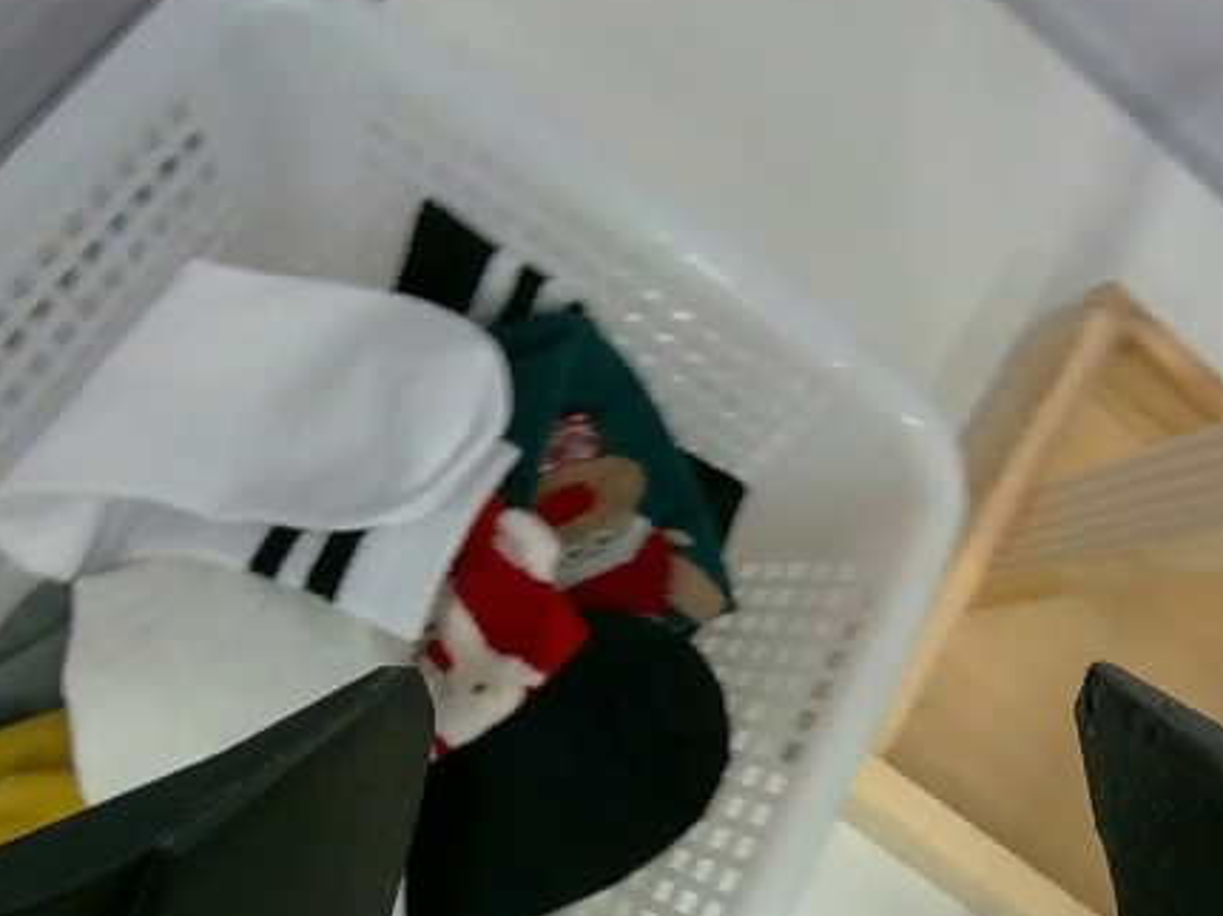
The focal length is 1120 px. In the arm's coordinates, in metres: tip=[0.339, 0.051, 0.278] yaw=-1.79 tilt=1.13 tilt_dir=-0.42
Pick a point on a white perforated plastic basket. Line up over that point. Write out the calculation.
White perforated plastic basket: at (905, 479)
Going straight down, the gripper lands at: (499, 752)
Gap right in the picture ~ 0.118 m
Gap up in the picture ~ 0.086 m
Picture right, in the arm's axes = (cos(yaw), sin(yaw)) = (cos(-1.79), sin(-1.79)) = (-0.217, -0.976)
Picture up, in the arm's axes = (-sin(yaw), cos(yaw)) = (0.976, -0.217)
Move = gap right * picture right + gap up * picture up = 0.118 * (-0.217, -0.976) + 0.086 * (0.976, -0.217) = (0.058, -0.134) m
Target = tip + move = (0.339, 0.051) + (0.058, -0.134) = (0.397, -0.083) m
Distance to move = sqrt(0.058**2 + (-0.134)**2) = 0.146 m
Lined up before moving (within 0.02 m)? 0.146 >= 0.02, so no
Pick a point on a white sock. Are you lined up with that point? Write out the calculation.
White sock: at (265, 436)
Going straight down, the gripper lands at: (499, 752)
Gap right in the picture ~ -0.070 m
Gap up in the picture ~ 0.089 m
Picture right, in the arm's axes = (cos(yaw), sin(yaw)) = (cos(-1.79), sin(-1.79)) = (-0.217, -0.976)
Picture up, in the arm's axes = (-sin(yaw), cos(yaw)) = (0.976, -0.217)
Move = gap right * picture right + gap up * picture up = -0.070 * (-0.217, -0.976) + 0.089 * (0.976, -0.217) = (0.102, 0.049) m
Target = tip + move = (0.339, 0.051) + (0.102, 0.049) = (0.441, 0.100) m
Distance to move = sqrt(0.102**2 + 0.049**2) = 0.113 m
Lined up (within 0.02 m)? 0.113 >= 0.02, so no
